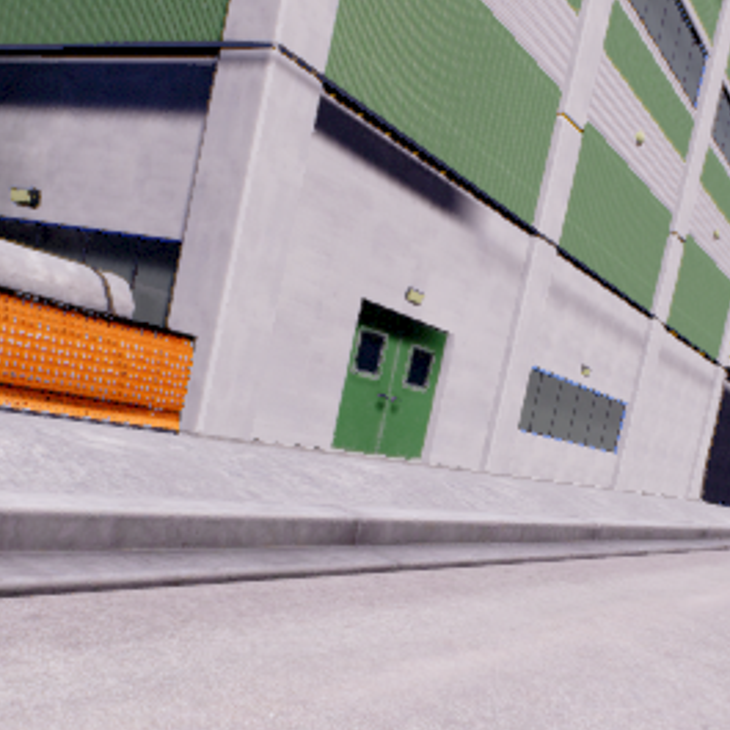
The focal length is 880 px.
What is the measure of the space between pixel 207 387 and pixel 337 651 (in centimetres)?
869

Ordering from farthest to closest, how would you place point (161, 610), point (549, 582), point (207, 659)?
point (549, 582) > point (161, 610) > point (207, 659)

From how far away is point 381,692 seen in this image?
3.20 m

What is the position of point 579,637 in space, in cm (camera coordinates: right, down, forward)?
(124, 157, 477)

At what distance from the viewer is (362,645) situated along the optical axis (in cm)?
380

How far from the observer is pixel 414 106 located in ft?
49.3

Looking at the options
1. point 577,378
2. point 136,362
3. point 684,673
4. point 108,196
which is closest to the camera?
point 684,673

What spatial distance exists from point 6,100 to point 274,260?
6047 millimetres

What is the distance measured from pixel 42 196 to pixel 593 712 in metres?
13.5

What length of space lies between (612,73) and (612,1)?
156cm

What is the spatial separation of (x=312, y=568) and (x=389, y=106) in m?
10.8

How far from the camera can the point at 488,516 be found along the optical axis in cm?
777

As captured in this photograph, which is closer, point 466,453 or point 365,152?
point 365,152

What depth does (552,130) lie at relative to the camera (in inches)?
738

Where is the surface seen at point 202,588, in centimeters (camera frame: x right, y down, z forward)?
(-77, 111, 435)

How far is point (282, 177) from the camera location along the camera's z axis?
41.5ft

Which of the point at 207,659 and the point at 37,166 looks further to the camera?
the point at 37,166

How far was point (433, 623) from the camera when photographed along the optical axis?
4.47 meters

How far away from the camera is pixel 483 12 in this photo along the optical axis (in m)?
16.2

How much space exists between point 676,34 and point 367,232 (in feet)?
44.9

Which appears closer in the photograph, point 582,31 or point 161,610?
point 161,610

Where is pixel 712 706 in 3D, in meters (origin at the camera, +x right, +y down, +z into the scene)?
(1.64, 1.61, 3.79)

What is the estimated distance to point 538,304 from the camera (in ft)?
62.4
